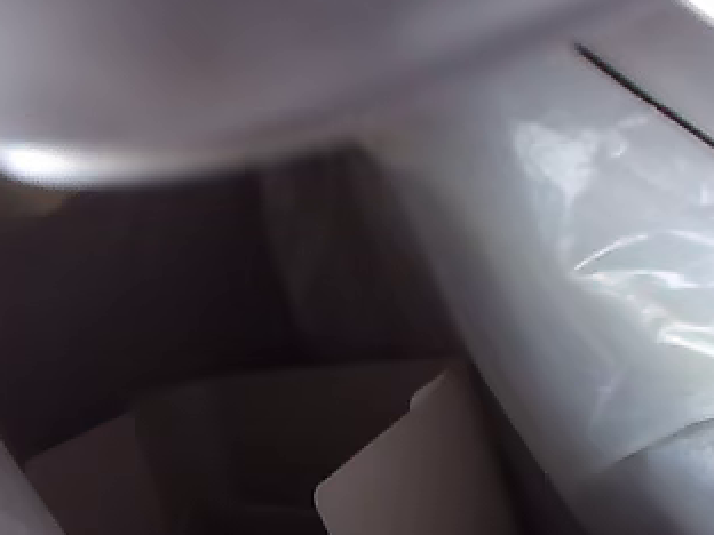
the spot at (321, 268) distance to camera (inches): 20.5
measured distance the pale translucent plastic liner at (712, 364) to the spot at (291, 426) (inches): 10.2
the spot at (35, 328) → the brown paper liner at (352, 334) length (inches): Not in frame.
